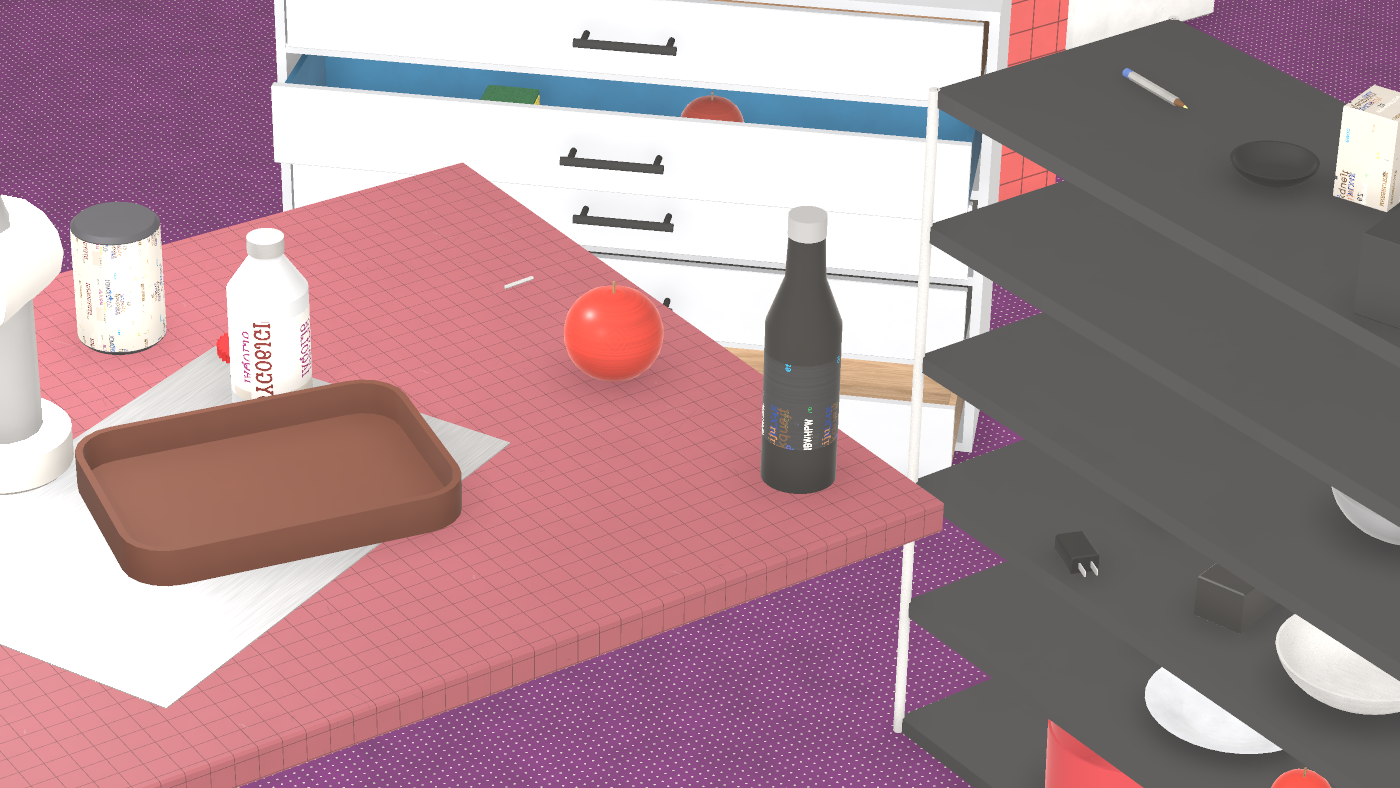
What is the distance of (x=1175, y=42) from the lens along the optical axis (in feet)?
11.96

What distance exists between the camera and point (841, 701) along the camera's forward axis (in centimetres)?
395.8

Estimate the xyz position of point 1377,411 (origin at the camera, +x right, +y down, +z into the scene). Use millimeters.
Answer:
(621, 16, 3298)

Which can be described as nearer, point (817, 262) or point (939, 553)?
point (817, 262)

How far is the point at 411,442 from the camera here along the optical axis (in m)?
2.88

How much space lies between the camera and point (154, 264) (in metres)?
2.98

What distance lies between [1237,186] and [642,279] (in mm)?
1166

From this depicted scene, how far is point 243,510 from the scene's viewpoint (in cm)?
278.6

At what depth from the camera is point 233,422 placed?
9.438 feet

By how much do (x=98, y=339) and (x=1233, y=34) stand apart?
115.14 inches

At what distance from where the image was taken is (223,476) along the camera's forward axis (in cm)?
283.0

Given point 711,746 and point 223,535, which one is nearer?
point 223,535

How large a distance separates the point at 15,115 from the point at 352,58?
3.155 ft

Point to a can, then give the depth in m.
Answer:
(118, 278), 2.966 m

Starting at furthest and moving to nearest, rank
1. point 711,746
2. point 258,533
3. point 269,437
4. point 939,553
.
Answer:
point 939,553
point 711,746
point 269,437
point 258,533

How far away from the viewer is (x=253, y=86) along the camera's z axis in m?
5.32

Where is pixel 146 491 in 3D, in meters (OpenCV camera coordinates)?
(-0.432, 0.076, 2.808)

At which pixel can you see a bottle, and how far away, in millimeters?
(268,321), 2870 millimeters

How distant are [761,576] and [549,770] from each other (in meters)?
1.14
